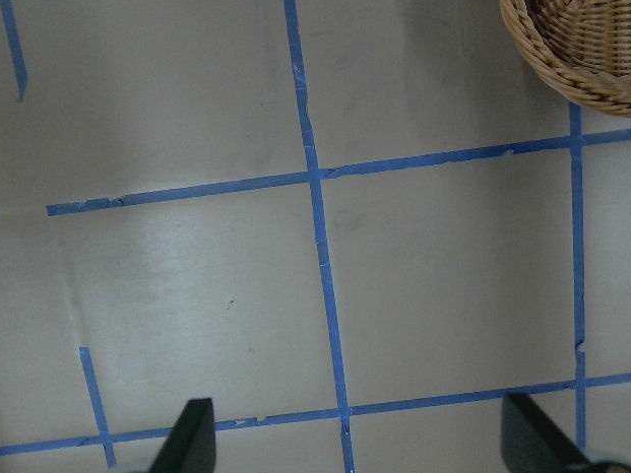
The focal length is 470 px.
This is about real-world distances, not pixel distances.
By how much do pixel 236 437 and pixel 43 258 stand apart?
0.846 ft

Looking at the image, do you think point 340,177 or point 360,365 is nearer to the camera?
point 340,177

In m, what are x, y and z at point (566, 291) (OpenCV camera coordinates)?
(0.239, 0.053, 0.447)

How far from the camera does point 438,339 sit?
458 mm

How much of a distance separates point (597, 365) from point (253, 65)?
435 mm

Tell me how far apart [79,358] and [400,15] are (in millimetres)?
438

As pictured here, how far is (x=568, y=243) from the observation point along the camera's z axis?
0.44 metres

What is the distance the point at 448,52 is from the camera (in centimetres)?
40.5

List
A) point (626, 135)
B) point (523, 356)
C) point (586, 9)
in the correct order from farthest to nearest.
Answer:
point (523, 356) > point (626, 135) > point (586, 9)

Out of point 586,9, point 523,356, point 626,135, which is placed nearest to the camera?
point 586,9

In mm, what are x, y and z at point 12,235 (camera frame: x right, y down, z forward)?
(-283, 0, 443)

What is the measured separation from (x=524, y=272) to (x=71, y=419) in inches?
18.58

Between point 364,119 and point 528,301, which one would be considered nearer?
point 364,119

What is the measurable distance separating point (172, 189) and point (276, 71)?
141mm

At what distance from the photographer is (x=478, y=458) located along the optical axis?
484mm

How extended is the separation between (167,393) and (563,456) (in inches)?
16.98

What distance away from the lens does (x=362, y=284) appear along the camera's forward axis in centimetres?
44.8

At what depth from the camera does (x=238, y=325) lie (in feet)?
1.50

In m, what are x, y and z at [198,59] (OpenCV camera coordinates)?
(-0.101, -0.153, 0.408)

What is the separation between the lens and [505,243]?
1.436ft

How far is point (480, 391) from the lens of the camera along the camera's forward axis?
0.47 meters

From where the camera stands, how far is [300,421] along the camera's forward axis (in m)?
0.48
